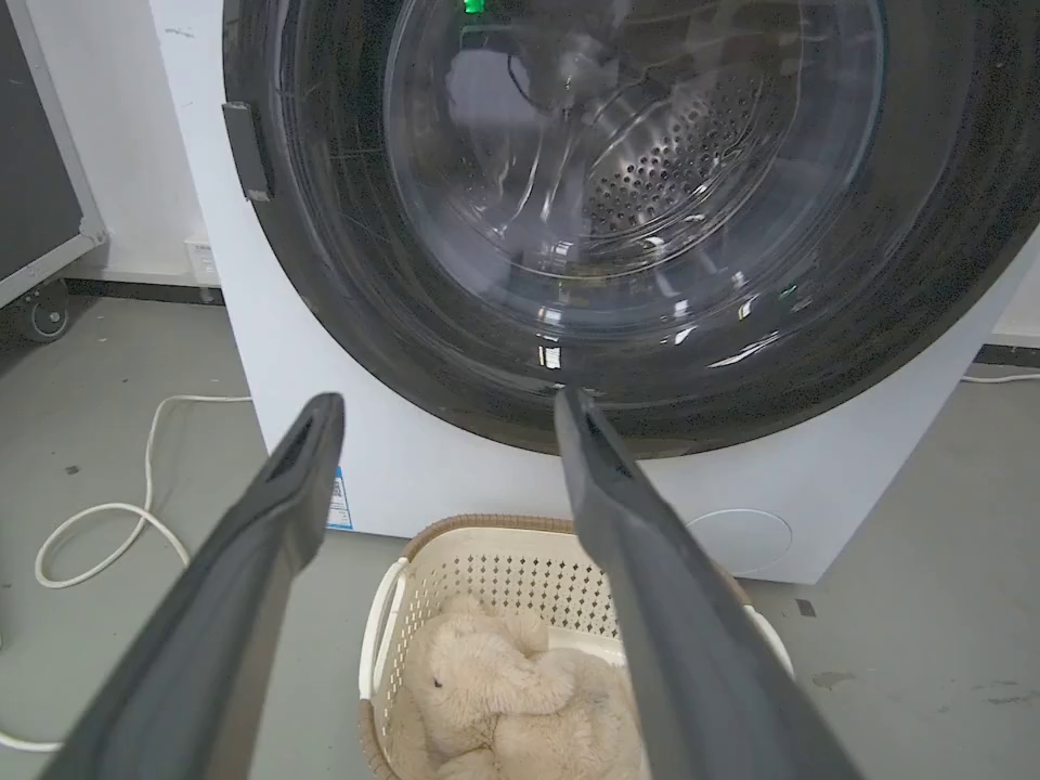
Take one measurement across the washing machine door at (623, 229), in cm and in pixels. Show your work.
Physical size ≈ 47.8 cm
Edges: (263, 229), (1032, 229)
Apparent size = 1032 - 263 = 769 px
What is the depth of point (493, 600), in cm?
54.8
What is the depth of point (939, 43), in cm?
26.9
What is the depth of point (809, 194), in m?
0.356
